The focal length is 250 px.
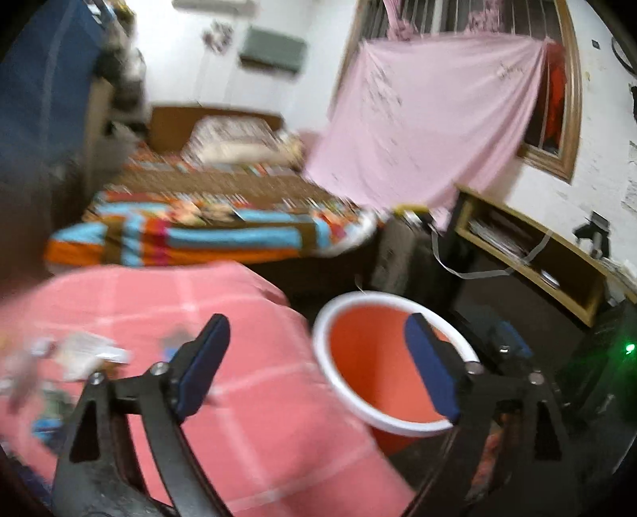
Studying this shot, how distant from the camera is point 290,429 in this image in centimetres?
16.0

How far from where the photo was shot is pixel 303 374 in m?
0.22

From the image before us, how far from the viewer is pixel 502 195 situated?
80.0cm

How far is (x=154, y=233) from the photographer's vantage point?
21.07 inches

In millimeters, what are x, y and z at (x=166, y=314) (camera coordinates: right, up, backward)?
(-164, -62, -225)

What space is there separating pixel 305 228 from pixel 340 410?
0.65 m

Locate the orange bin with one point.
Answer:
(383, 382)

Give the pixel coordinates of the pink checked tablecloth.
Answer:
(255,414)

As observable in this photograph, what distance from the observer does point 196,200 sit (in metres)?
0.94

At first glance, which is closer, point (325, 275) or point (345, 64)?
point (325, 275)

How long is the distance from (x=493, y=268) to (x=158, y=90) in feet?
9.34

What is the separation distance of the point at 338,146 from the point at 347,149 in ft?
0.36

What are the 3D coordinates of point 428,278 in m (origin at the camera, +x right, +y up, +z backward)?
(0.385, -0.069, -0.796)

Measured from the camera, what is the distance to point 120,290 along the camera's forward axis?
232mm

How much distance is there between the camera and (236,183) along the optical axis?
1.35 metres

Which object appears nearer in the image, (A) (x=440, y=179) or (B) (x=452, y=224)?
(B) (x=452, y=224)

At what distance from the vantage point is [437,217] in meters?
0.98

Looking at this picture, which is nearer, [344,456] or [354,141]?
[344,456]

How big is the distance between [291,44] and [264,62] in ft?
1.22
